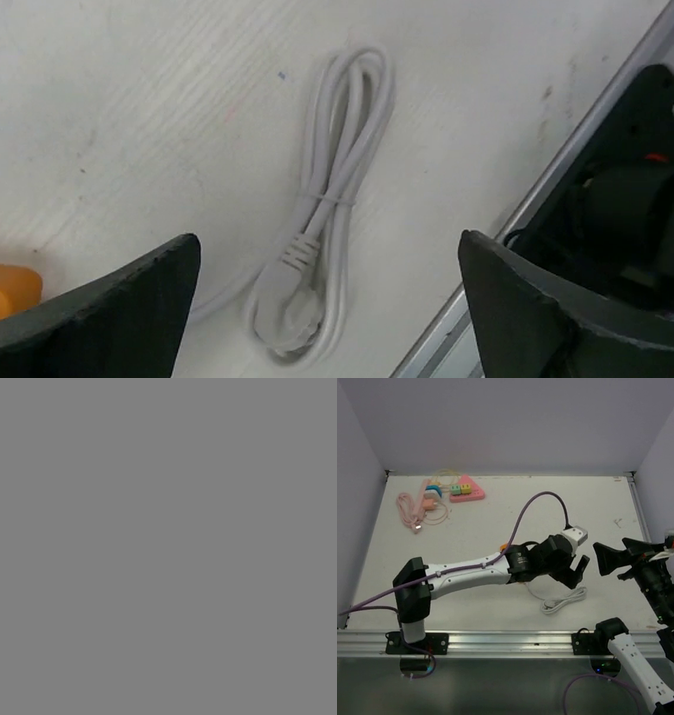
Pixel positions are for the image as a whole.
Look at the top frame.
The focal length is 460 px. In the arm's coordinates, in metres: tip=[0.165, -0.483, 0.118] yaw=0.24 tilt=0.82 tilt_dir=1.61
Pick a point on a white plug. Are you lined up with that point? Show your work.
White plug: pixel (283, 306)
Where the gripper would land if lowered vertically: (298, 198)
Offset right in the picture: about -0.008 m
Offset up in the picture: about -0.061 m
Picture right, in the arm's axes = (cos(yaw), sin(yaw)) = (cos(0.24), sin(0.24)) = (0.971, 0.238)
Picture up, in the arm's axes = (-sin(yaw), cos(yaw)) = (-0.238, 0.971)
Move = offset right * picture right + offset up * picture up = -0.008 * (0.971, 0.238) + (-0.061) * (-0.238, 0.971) = (0.007, -0.061) m
Goal = tip + move = (0.165, -0.483) + (0.007, -0.061) = (0.172, -0.544) m
Distance to move = sqrt(0.007^2 + (-0.061)^2) = 0.061 m
Lined up (within 0.02 m)? 0.061 >= 0.02, so no
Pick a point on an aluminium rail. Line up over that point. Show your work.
Aluminium rail: pixel (662, 39)
Where the gripper would land if lowered vertically: (298, 198)
Offset right in the picture: about 0.244 m
Offset up in the picture: about 0.101 m
Picture right, in the arm's axes = (cos(yaw), sin(yaw)) = (cos(0.24), sin(0.24)) = (0.971, 0.238)
Picture up, in the arm's axes = (-sin(yaw), cos(yaw)) = (-0.238, 0.971)
Move = offset right * picture right + offset up * picture up = 0.244 * (0.971, 0.238) + 0.101 * (-0.238, 0.971) = (0.213, 0.156) m
Goal = tip + move = (0.165, -0.483) + (0.213, 0.156) = (0.378, -0.327) m
Distance to move = sqrt(0.213^2 + 0.156^2) = 0.264 m
Lined up before moving (within 0.02 m)? 0.264 >= 0.02, so no
